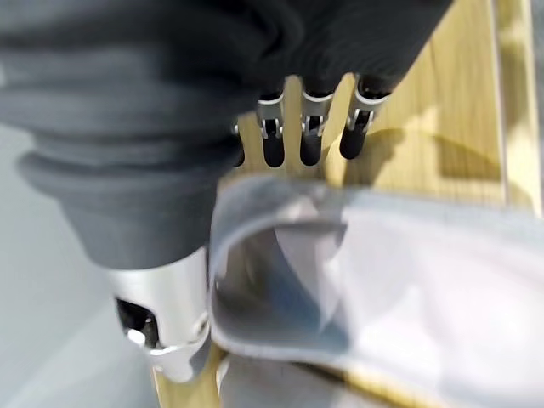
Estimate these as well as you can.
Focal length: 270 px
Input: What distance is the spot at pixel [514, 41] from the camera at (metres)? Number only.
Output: 0.110
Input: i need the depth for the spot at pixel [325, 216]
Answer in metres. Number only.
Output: 0.173
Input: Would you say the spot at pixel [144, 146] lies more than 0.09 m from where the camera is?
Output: no
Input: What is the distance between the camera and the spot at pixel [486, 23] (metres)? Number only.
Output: 0.113
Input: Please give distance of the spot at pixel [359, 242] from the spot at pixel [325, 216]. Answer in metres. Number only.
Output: 0.027
